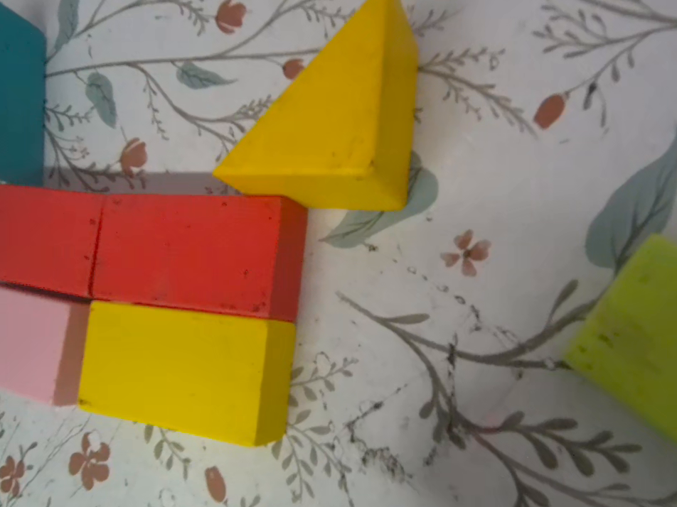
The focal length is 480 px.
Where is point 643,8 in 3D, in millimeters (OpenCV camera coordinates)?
(72, -53, 114)

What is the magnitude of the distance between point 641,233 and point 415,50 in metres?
0.069

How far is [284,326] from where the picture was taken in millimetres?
128

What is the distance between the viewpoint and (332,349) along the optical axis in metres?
0.128

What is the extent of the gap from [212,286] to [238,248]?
1.2 centimetres

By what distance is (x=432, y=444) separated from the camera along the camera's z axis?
0.114 meters

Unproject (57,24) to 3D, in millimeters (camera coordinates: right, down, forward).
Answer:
(-105, -79, 193)

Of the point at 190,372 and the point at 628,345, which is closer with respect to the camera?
the point at 628,345

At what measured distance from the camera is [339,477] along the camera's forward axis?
0.121 m

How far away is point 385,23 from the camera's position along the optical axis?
0.349ft

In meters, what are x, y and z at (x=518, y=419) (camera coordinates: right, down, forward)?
(0.042, 0.037, 0.107)

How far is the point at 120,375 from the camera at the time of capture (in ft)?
0.443

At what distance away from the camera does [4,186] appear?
0.547ft

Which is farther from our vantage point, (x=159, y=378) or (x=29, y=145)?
(x=29, y=145)

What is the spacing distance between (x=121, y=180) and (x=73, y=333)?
0.166 feet

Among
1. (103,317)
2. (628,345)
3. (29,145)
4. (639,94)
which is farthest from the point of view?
(29,145)

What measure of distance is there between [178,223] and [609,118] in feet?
0.370

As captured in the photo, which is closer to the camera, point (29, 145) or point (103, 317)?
point (103, 317)

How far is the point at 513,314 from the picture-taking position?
0.368 ft

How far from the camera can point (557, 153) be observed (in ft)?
0.378

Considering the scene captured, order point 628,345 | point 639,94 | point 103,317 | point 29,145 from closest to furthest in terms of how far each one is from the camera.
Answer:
1. point 628,345
2. point 639,94
3. point 103,317
4. point 29,145

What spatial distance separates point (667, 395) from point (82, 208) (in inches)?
6.25

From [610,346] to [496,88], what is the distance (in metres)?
0.066
